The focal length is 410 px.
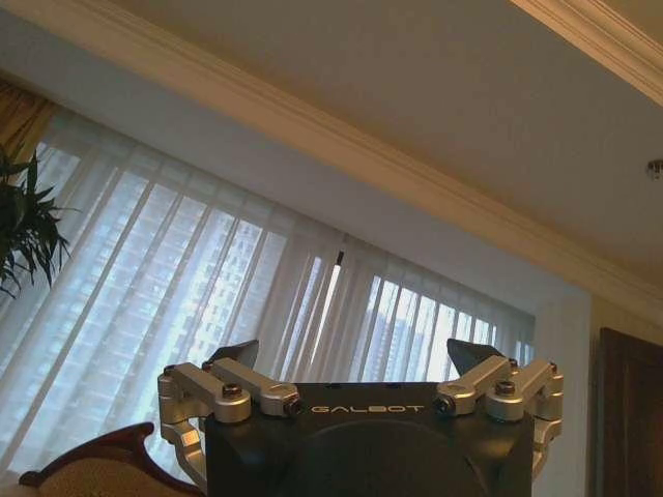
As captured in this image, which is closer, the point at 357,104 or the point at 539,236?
the point at 357,104

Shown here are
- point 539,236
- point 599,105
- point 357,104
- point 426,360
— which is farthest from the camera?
point 426,360

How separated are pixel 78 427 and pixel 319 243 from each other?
1756 millimetres

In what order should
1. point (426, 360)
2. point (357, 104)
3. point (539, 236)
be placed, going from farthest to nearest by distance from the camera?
point (426, 360) > point (539, 236) > point (357, 104)

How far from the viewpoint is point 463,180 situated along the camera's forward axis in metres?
2.151

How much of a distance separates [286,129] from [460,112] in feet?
2.616

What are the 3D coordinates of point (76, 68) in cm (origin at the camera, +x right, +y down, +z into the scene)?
(-118.7, -85.2, 188.6)

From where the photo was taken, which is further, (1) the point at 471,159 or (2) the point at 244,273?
(2) the point at 244,273

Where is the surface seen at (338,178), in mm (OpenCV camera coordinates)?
(35, -375, 2091)

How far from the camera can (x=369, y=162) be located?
2063 millimetres

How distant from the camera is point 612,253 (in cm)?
234.3

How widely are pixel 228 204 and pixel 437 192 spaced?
1.363 meters

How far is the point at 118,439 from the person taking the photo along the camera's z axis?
1.631 m

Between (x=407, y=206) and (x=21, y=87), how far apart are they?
7.288 ft

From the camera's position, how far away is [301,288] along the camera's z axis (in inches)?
108.72

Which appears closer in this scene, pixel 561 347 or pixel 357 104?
pixel 357 104

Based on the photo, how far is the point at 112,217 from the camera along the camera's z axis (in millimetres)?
2415

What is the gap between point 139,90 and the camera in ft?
6.225

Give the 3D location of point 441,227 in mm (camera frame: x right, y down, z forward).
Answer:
(605, -135, 2234)

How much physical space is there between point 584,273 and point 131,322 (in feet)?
8.716

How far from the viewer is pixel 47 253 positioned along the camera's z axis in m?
1.826

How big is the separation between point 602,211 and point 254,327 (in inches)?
80.46

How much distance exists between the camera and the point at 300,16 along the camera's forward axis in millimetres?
1537
